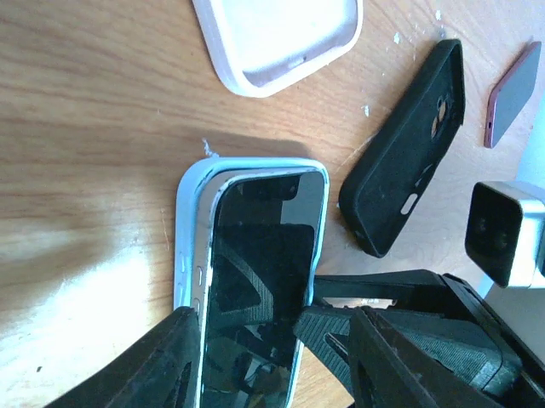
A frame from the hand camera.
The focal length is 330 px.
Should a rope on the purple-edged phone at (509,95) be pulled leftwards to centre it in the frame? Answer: Yes.
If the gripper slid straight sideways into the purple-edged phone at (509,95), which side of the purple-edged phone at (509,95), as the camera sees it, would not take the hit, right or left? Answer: Right.
